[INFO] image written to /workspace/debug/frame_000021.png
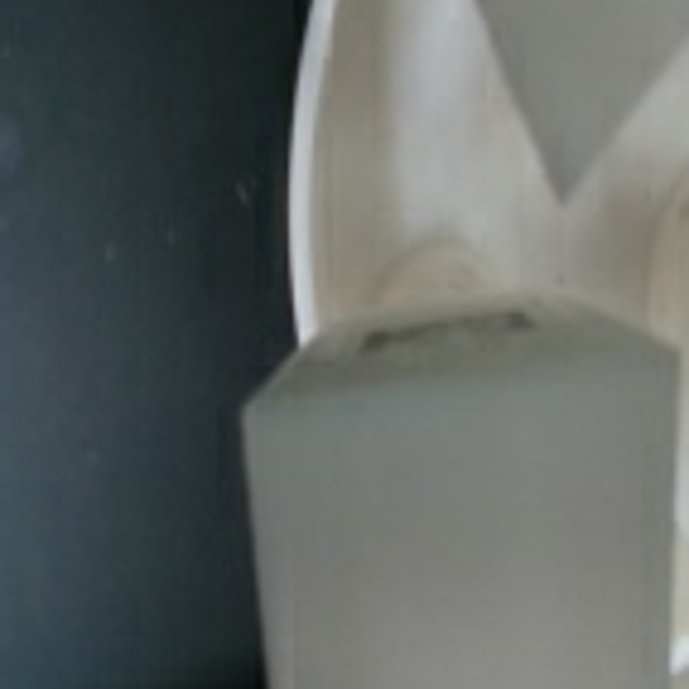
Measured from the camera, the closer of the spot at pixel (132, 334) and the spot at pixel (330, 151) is the spot at pixel (330, 151).
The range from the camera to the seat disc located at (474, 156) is 14 cm.
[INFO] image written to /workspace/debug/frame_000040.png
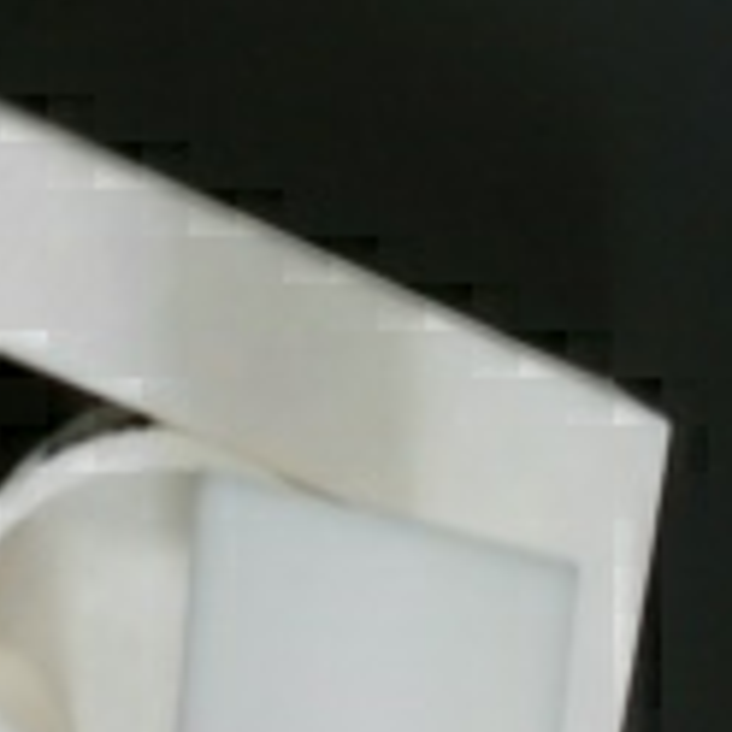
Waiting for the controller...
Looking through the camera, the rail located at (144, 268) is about 15 cm away.
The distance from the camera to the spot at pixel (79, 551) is 17 cm.
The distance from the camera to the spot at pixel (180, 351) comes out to 15 cm.
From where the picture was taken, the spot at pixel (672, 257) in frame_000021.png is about 14 cm away.
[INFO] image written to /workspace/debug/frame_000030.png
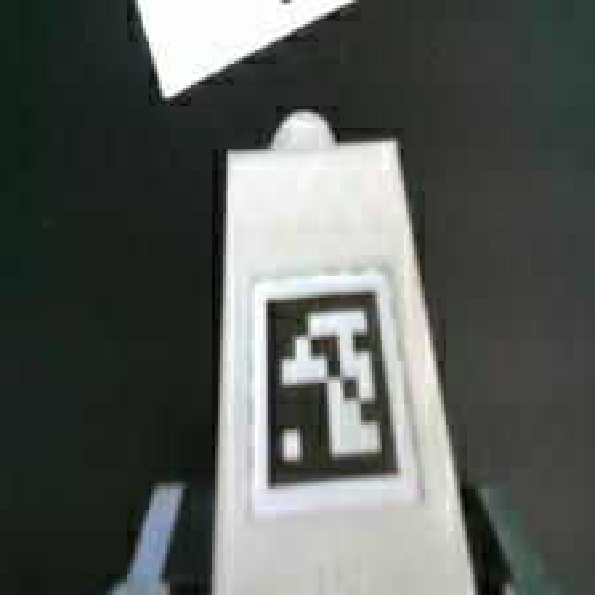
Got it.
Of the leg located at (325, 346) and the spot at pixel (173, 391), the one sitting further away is the spot at pixel (173, 391).
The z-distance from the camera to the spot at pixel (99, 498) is 10 cm.
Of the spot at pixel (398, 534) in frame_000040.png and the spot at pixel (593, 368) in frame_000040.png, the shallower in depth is the spot at pixel (398, 534) in frame_000040.png.
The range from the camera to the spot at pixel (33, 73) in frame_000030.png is 15 cm.
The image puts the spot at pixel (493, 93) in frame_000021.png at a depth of 14 cm.
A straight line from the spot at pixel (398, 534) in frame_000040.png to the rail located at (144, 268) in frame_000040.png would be 8 cm long.
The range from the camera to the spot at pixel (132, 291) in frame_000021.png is 16 cm.
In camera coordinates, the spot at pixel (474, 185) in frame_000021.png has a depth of 14 cm.
